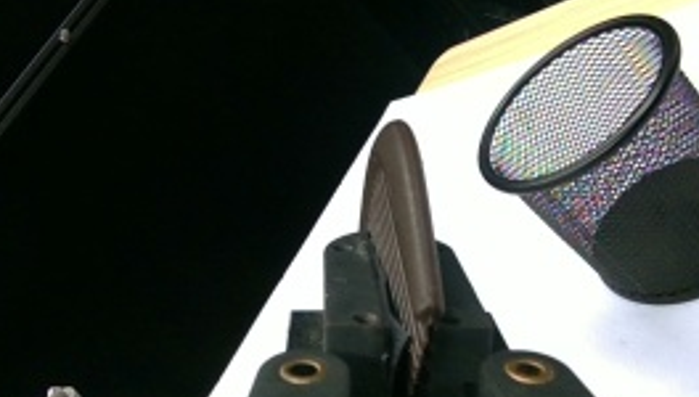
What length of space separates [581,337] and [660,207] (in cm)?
8.8

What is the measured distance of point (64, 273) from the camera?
45.30 inches

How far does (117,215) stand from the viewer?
1.21 metres

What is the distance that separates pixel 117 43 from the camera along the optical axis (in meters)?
1.20

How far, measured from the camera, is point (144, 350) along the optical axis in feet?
4.05

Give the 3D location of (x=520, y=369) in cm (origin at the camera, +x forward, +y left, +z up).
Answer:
(7.3, -2.2, -2.2)

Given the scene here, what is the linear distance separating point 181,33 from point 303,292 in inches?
35.96

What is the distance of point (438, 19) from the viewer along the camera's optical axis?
1.59 m

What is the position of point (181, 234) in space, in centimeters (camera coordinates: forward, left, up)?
(127.8, 37.6, -8.1)

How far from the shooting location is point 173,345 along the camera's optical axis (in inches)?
49.80

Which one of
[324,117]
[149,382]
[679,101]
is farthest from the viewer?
[324,117]

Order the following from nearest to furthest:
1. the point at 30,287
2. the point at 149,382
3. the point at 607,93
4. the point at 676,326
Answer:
1. the point at 676,326
2. the point at 607,93
3. the point at 30,287
4. the point at 149,382

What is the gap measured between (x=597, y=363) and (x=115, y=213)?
1116 mm

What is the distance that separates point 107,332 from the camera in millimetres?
1194

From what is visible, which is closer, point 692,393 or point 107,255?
point 692,393

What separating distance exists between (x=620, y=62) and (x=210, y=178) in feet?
3.75

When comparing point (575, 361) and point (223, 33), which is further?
point (223, 33)

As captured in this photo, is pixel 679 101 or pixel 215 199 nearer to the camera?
pixel 679 101

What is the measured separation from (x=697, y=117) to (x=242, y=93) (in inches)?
48.01

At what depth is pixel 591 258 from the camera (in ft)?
0.86

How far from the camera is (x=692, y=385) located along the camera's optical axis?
0.23 meters

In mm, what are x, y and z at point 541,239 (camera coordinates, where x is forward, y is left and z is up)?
(351, -117, -25)

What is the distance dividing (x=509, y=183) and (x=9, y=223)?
3.685 feet
